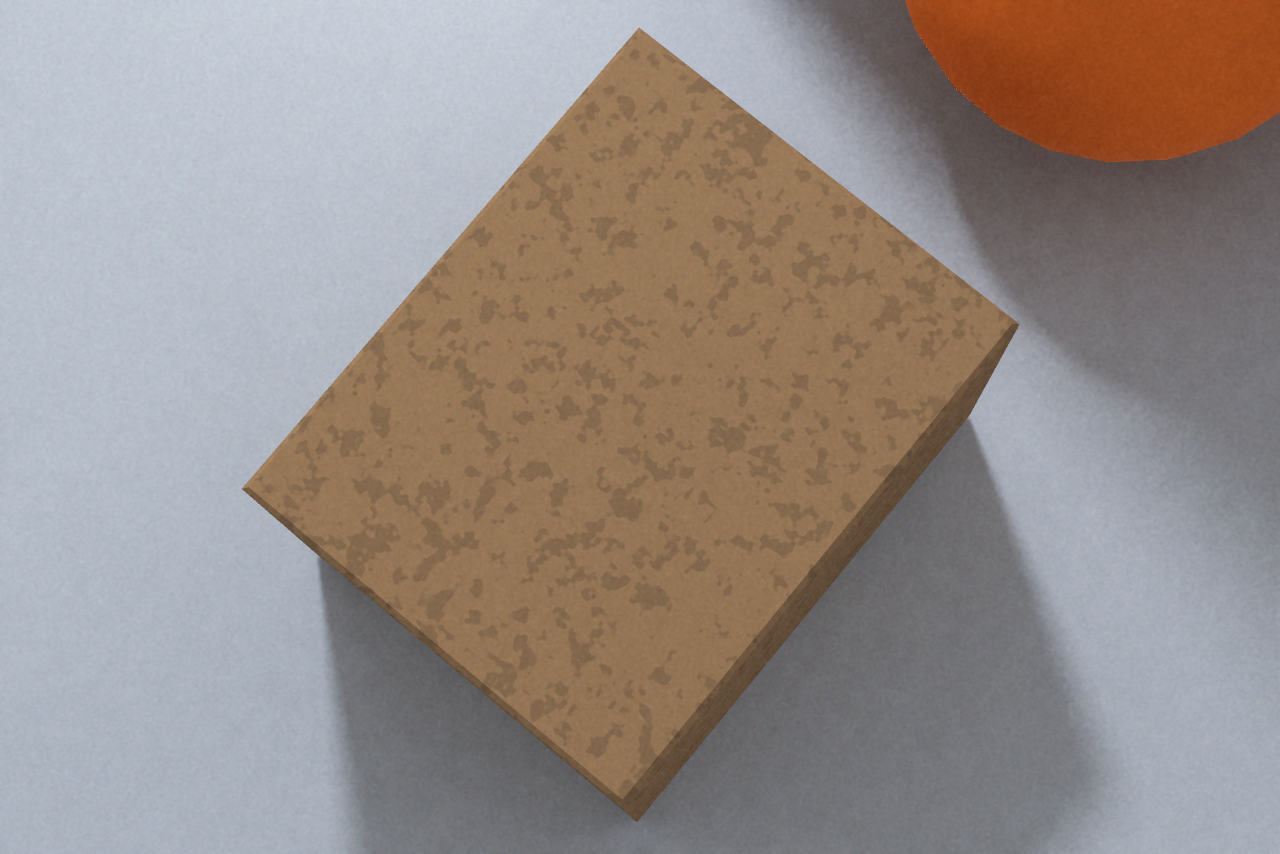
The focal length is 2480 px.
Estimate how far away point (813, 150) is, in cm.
41.7
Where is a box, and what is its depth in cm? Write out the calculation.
Position in the image: (636, 421)
Edges: (439, 655), (834, 181)
Size in the image = √((834 − 439)² + (655 − 181)²) = 617 px
True size ≈ 8.5 cm
Distance = focal length × true size / size in the image = 2480 × 8.5 / 617 = 34.2 cm
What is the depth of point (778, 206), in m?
0.345
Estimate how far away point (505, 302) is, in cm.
34.3
